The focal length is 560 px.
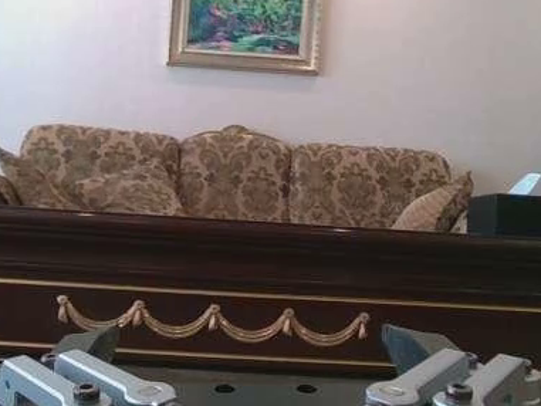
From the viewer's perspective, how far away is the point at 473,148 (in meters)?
3.08

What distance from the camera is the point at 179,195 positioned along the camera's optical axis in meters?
2.58

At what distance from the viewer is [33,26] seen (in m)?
2.88

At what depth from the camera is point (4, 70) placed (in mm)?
2849

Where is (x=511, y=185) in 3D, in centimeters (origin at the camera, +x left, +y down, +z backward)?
(-124.9, -9.2, -299.8)

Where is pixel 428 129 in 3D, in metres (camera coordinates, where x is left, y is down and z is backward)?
(-0.837, -0.391, -3.058)

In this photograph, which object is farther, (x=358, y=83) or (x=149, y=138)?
(x=358, y=83)

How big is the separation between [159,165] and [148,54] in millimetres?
726

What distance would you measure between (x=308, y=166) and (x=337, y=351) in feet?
6.19

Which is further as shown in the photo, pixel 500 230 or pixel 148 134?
pixel 148 134

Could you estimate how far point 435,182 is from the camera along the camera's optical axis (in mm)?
2691

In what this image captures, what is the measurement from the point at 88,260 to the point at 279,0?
2518 mm

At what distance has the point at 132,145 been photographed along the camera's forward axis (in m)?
2.60

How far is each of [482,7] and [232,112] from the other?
1.48 m

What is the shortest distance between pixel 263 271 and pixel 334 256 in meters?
0.10

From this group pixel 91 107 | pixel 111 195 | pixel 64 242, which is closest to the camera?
pixel 64 242

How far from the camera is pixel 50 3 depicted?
289.1 cm

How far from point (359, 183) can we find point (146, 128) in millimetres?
1142

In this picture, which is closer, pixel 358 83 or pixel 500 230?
pixel 500 230

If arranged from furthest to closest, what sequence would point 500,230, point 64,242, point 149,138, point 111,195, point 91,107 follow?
point 91,107, point 149,138, point 111,195, point 500,230, point 64,242

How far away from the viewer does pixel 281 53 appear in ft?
9.82

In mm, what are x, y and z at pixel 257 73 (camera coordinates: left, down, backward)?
(72, -694, -2986)

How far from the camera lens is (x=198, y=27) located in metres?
2.96
